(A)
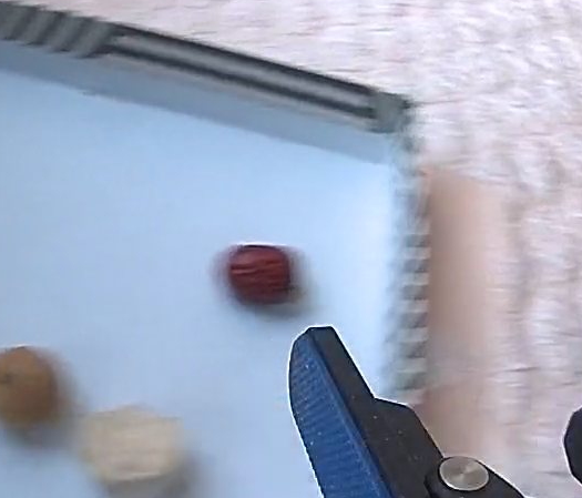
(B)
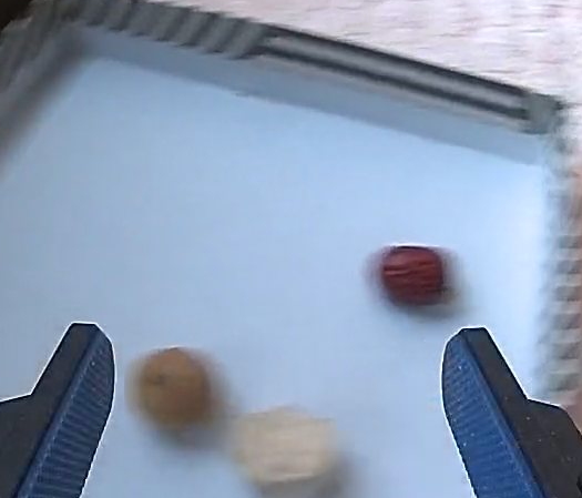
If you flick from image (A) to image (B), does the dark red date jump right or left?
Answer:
Right
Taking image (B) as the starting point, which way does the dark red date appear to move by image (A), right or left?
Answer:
Left
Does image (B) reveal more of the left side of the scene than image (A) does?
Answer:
Yes
